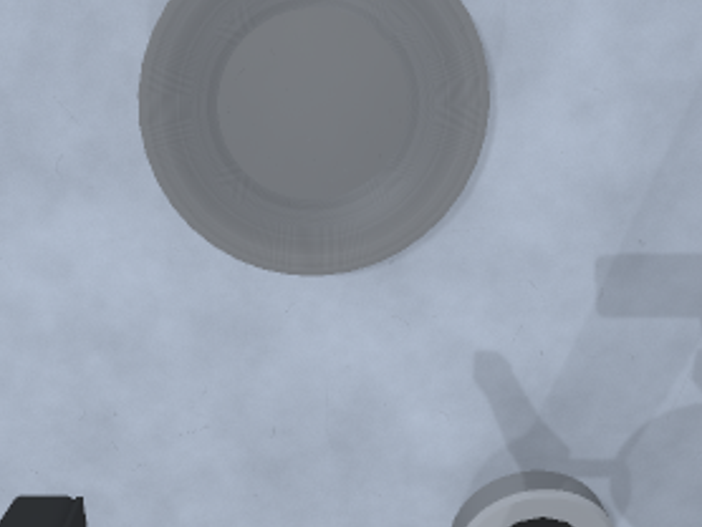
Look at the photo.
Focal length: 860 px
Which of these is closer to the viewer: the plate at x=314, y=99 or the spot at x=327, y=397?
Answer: It looks like the plate at x=314, y=99 is nearer.
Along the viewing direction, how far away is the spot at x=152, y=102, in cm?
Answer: The spot at x=152, y=102 sits about 37 centimetres away.
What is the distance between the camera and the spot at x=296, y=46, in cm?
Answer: Looks like 38 centimetres.
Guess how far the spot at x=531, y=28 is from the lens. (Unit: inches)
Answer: Maybe 15 inches.
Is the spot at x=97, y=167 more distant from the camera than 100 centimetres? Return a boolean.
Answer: false
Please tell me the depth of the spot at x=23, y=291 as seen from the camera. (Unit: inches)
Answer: Its depth is about 16 inches.
